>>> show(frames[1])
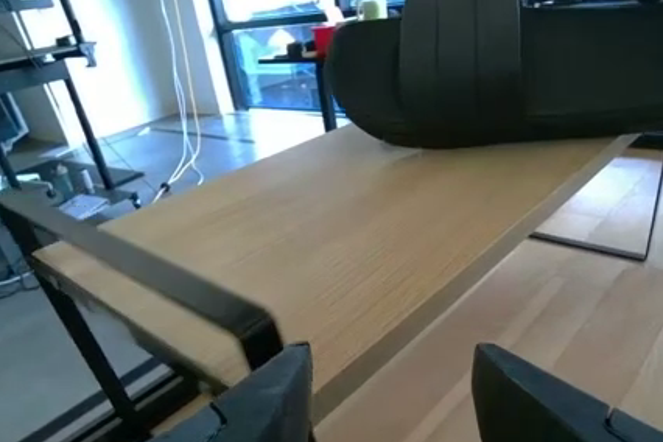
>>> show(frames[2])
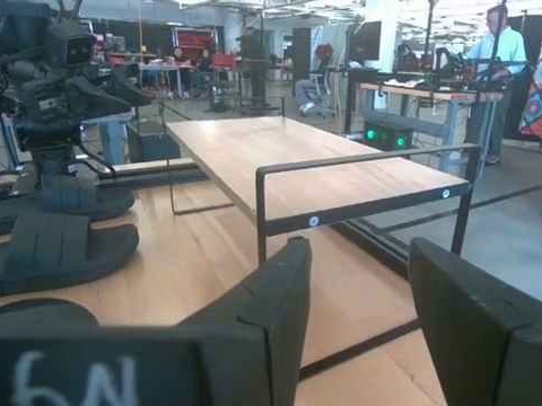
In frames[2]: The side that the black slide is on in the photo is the left.
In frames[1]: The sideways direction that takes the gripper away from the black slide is left.
